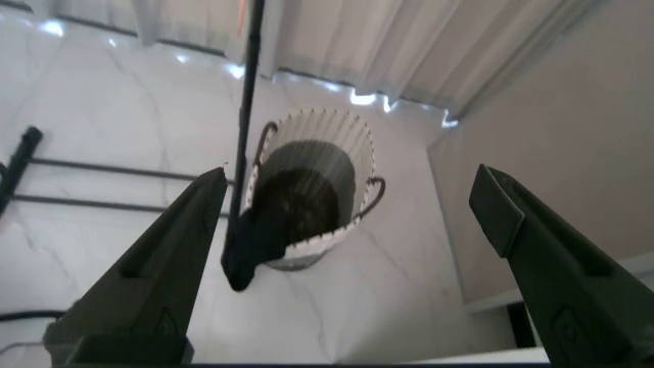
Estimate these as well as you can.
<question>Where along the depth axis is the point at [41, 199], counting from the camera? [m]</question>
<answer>1.071 meters.</answer>
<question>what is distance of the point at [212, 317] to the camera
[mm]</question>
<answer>1053 millimeters.</answer>
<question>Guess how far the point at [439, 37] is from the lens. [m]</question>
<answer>1.487 meters.</answer>
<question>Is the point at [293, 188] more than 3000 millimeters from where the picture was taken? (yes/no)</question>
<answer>No.</answer>
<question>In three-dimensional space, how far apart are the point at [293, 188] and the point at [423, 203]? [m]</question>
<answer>0.639 meters.</answer>
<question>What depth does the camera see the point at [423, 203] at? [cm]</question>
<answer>154.4 centimeters.</answer>
